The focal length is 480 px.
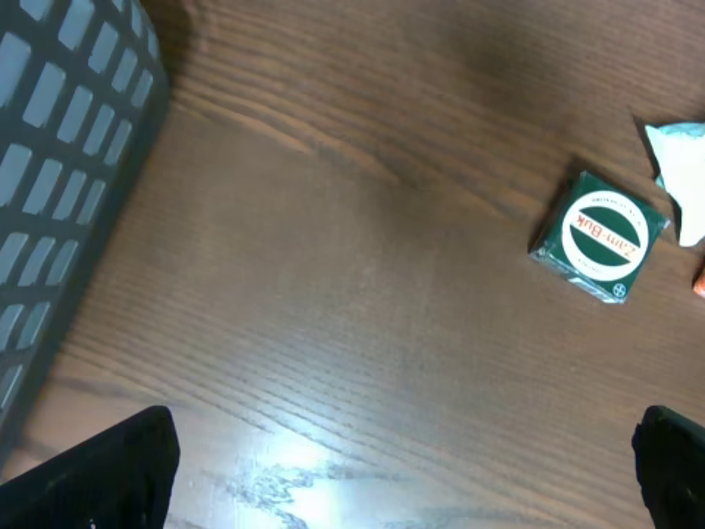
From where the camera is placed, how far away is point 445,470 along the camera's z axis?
11.89 inches

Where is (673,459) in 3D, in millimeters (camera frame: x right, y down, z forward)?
(55, 34, 76)

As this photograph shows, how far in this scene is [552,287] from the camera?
1.005 ft

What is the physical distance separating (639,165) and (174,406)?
34.9 centimetres

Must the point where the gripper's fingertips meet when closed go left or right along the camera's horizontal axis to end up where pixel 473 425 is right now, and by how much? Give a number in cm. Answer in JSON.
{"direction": "right", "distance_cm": 7.0}

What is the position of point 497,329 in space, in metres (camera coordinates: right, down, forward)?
(0.096, 0.043, 0.307)

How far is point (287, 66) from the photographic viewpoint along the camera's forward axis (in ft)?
1.079

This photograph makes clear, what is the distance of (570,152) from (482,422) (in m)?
0.192

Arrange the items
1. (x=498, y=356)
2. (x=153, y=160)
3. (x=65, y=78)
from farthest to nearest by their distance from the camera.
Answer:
1. (x=153, y=160)
2. (x=498, y=356)
3. (x=65, y=78)

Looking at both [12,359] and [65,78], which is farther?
[12,359]

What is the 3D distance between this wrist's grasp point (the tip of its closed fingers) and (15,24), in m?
0.195

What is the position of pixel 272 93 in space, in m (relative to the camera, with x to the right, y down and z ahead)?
(-0.053, -0.115, 0.328)

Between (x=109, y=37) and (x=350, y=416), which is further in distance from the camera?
(x=350, y=416)

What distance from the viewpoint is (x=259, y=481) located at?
0.308m

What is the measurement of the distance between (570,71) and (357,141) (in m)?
0.157

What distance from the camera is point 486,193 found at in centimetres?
31.4

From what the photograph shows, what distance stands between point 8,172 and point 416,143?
0.219m

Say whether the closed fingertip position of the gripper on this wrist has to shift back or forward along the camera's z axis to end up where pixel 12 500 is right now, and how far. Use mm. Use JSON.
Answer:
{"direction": "back", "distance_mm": 30}

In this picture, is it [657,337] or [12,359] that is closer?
[12,359]

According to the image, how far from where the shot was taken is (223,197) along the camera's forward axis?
324mm

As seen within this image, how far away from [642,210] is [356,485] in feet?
0.825

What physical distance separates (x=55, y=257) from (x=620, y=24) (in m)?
0.386

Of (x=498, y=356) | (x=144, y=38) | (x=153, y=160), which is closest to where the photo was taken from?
(x=144, y=38)

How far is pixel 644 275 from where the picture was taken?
0.996 feet

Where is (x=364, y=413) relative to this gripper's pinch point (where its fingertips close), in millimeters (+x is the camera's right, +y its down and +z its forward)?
(0, 62, 213)

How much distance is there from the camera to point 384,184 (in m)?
0.319

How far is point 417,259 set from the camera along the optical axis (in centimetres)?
31.3
